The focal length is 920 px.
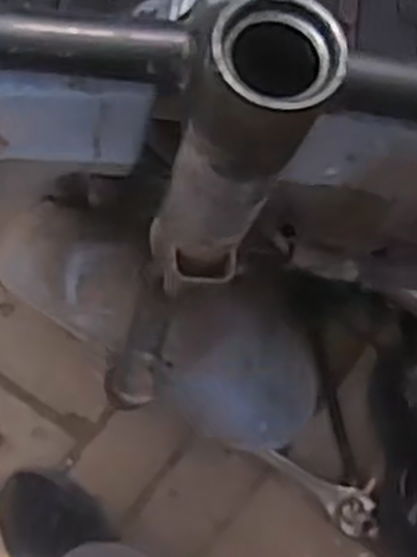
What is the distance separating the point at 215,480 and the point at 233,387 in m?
0.267

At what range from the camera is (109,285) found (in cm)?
86.8

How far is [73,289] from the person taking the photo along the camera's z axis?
0.897 m

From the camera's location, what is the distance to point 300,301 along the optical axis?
1119mm

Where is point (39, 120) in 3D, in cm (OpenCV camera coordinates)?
(-9.6, -8.9, 51.2)

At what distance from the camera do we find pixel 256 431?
937 millimetres

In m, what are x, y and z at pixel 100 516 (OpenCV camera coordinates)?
(-0.126, 0.273, 1.099)

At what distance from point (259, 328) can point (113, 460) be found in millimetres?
332

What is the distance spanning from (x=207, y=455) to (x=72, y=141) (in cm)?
66.6

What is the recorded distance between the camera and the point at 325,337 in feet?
3.678

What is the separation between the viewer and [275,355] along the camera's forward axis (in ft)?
2.937

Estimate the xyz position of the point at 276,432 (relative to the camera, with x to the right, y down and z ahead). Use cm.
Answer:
(6.7, 15.1, 94.7)

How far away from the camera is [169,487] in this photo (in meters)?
1.128

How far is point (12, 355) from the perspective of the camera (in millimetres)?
1080

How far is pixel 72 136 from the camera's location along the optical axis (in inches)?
20.68
